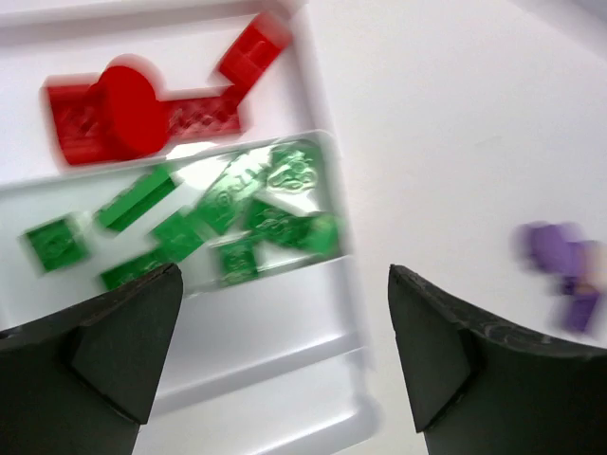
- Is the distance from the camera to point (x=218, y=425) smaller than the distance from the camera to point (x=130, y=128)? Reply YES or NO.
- NO.
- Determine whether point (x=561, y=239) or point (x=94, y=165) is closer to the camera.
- Point (x=94, y=165).
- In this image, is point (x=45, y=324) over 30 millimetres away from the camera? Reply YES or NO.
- YES.
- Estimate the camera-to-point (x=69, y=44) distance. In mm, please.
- Approx. 268 millimetres.
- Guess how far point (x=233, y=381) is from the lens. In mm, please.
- Approx. 314 millimetres.
